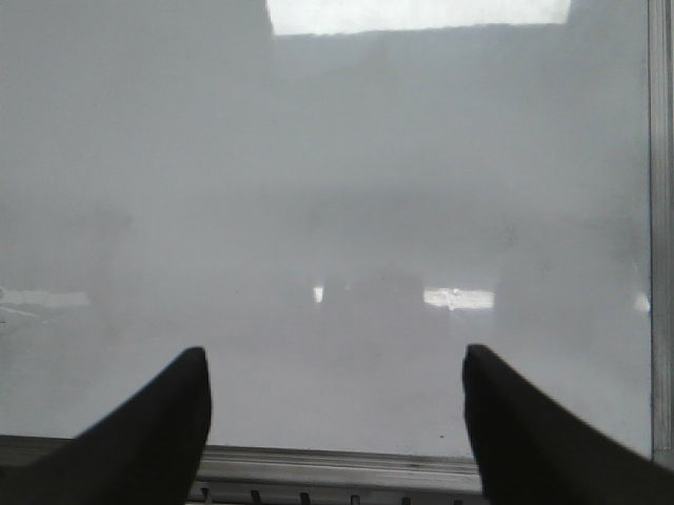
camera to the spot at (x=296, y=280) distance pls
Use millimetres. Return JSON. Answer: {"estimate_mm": 310}
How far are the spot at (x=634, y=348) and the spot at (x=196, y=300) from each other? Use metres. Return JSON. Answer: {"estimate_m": 0.257}
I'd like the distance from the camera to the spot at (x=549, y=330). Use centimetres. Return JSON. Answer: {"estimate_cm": 29.9}
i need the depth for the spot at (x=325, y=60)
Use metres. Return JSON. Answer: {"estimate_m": 0.309}
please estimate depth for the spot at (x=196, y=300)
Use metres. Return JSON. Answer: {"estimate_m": 0.315}
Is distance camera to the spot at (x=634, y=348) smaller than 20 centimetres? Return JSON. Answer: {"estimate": false}
